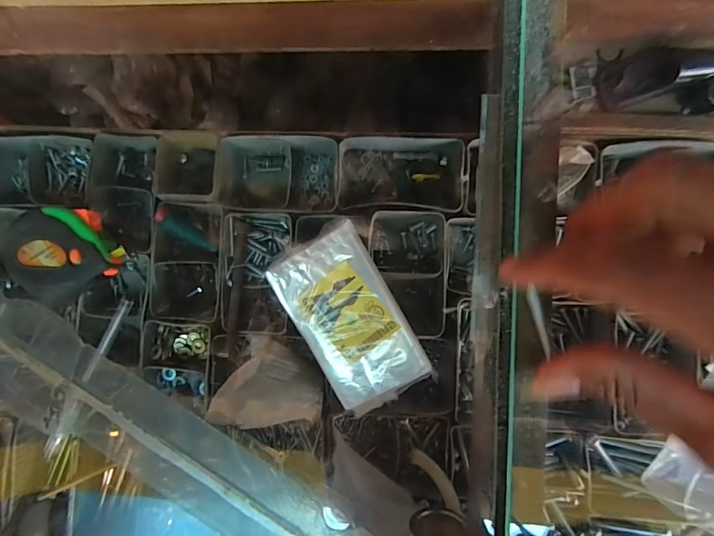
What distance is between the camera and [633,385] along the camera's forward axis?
0.150 metres

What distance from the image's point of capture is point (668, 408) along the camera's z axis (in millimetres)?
146

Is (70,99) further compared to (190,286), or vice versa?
(70,99)

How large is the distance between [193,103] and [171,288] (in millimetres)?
1029

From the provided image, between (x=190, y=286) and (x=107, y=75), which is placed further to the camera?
(x=107, y=75)

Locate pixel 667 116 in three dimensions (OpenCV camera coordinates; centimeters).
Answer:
(16.5, -8.1, 23.3)

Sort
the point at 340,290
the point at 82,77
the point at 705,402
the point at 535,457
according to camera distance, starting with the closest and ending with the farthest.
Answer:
the point at 705,402 → the point at 535,457 → the point at 340,290 → the point at 82,77

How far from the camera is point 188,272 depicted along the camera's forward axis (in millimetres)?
368

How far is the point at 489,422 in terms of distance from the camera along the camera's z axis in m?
0.183

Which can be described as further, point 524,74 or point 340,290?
point 340,290

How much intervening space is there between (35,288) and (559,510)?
0.436 metres

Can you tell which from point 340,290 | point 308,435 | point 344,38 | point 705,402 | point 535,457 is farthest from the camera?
point 308,435

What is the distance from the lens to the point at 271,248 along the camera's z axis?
0.348 m

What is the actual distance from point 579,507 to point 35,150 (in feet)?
1.695

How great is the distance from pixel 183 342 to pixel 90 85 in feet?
3.652

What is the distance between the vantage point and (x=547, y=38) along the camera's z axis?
187 millimetres

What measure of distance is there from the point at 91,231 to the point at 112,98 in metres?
1.059

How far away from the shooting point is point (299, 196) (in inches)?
14.52

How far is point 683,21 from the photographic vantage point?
205mm

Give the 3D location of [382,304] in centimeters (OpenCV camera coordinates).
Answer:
(1.8, 2.6, 30.5)

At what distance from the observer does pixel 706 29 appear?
8.27 inches

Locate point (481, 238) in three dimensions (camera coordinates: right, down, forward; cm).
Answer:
(5.4, -1.3, 18.7)

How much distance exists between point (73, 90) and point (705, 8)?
4.513ft
